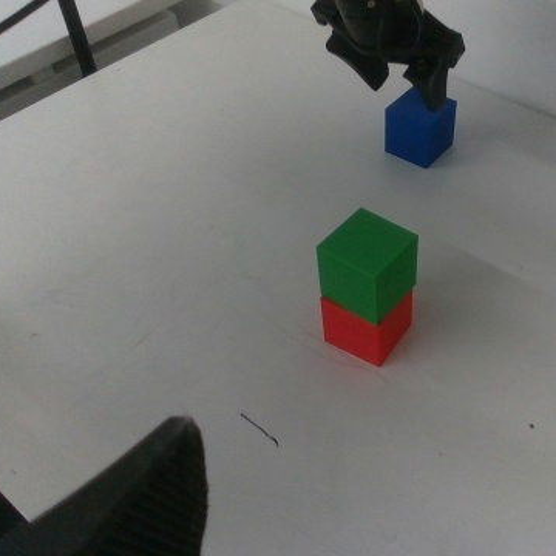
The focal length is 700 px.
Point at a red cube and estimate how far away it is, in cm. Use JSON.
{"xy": [365, 328], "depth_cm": 49.2}
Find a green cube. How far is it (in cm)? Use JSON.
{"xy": [365, 261], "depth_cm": 45.6}
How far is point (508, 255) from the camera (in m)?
0.596
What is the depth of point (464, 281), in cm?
57.5
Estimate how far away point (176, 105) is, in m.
0.757
